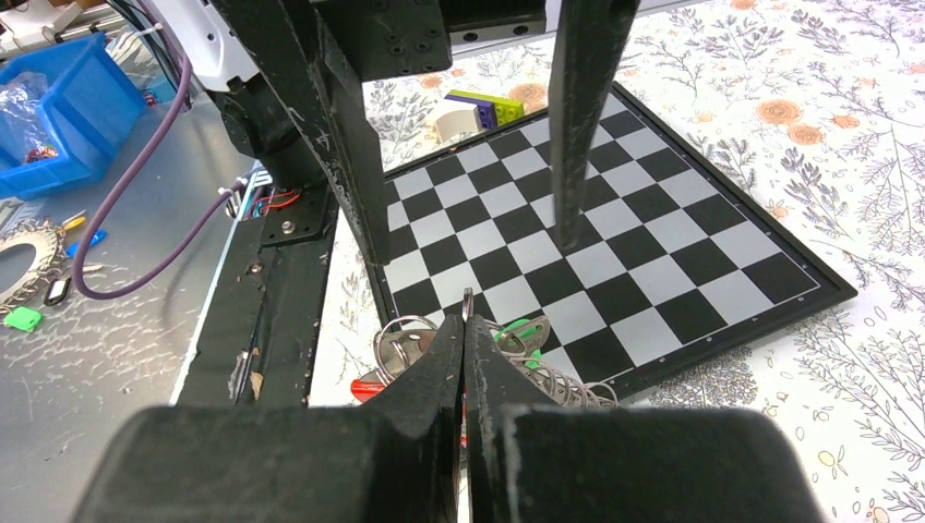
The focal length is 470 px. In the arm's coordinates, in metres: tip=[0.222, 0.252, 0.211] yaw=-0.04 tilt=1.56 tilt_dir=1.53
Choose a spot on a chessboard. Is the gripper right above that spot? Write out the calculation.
Chessboard: at (685, 277)
Going straight down, the gripper lands at: (533, 490)
Offset right in the picture ≈ 0.128 m
Offset up in the picture ≈ 0.135 m
Picture right, in the arm's axes = (cos(yaw), sin(yaw)) = (cos(-0.04), sin(-0.04)) = (0.999, -0.040)
Picture up, in the arm's axes = (-sin(yaw), cos(yaw)) = (0.040, 0.999)
Move = offset right × picture right + offset up × picture up = 0.128 × (0.999, -0.040) + 0.135 × (0.040, 0.999) = (0.133, 0.130) m
Target = tip + move = (0.222, 0.252) + (0.133, 0.130) = (0.355, 0.382) m
Distance to move = √(0.133² + 0.130²) = 0.186 m
Lined up (within 0.02 m)? 0.186 ≥ 0.02, so no
